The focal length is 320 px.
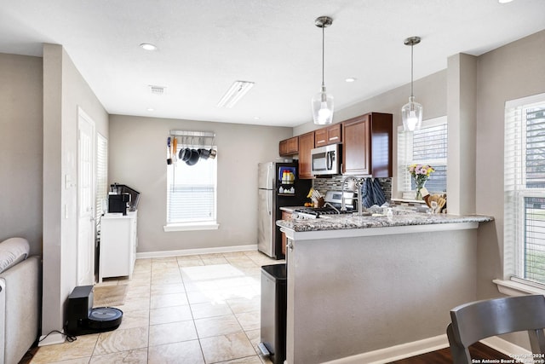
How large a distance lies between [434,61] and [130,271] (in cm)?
441

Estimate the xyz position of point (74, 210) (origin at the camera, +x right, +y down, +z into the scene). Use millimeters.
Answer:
(-1856, 271, 2980)

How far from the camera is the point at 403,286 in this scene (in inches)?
96.2

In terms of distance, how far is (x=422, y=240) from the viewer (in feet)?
8.25

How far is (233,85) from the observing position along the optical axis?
368 centimetres

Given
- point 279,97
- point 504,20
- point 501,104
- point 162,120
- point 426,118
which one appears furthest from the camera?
point 162,120

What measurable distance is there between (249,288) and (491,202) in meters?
2.76

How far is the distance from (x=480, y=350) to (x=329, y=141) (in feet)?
9.58

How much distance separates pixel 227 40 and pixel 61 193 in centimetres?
185

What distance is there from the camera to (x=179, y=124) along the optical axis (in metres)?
5.75

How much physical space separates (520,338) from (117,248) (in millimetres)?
4423

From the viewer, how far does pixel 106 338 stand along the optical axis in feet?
8.91

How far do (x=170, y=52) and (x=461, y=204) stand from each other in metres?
2.82

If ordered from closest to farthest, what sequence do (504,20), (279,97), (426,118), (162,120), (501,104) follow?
(504,20) < (501,104) < (426,118) < (279,97) < (162,120)

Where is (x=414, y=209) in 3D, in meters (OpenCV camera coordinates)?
(1.46, 0.28, 3.27)

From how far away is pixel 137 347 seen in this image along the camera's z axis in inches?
101

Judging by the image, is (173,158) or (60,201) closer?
(60,201)

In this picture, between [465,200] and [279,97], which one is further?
[279,97]

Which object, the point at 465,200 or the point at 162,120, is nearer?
the point at 465,200

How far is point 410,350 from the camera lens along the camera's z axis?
244 cm

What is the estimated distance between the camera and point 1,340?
2006 millimetres

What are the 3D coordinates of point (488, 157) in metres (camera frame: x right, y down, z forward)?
(1.81, -0.21, 2.67)

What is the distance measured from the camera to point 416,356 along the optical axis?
2.43 meters
